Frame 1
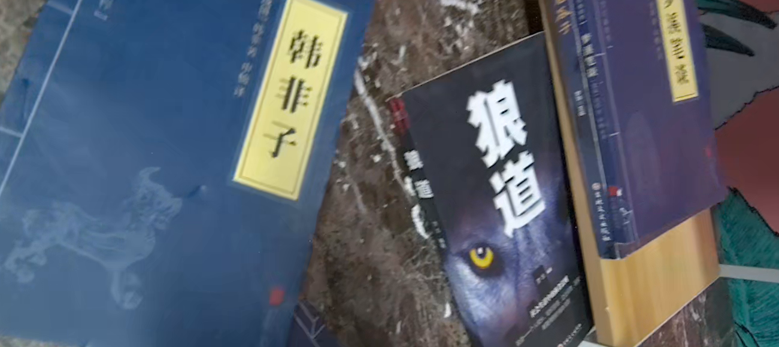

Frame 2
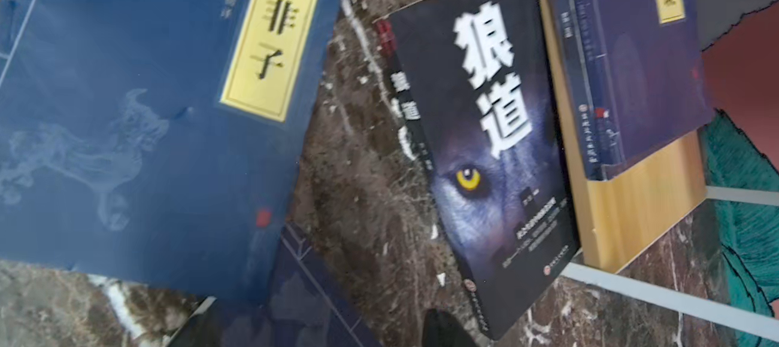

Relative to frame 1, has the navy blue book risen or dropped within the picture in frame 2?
Risen.
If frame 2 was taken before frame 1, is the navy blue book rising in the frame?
No.
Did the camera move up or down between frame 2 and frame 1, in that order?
Up.
